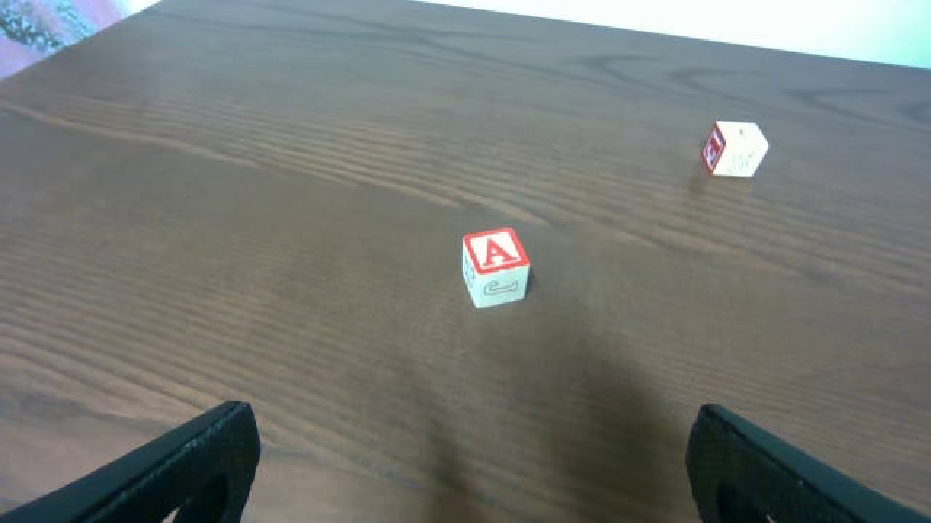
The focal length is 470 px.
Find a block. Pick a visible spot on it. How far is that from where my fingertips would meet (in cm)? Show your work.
Where the fingertips would meet: pixel (464, 429), depth: about 9.5 cm
Block: pixel (496, 262), depth: about 25.3 cm
Forward = object depth - fingertip depth = 25.3 - 9.5 = 15.8 cm
Right of the fingertips: about 1.5 cm
Down from the fingertips: about -3.4 cm
Straight-line distance = sqrt(forward^2 + right^2 + down^2) = sqrt(15.8^2 + 1.5^2 + (-3.4)^2) = 16.2 cm
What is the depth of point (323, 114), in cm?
39.9
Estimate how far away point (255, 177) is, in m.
0.340
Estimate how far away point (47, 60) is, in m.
0.453
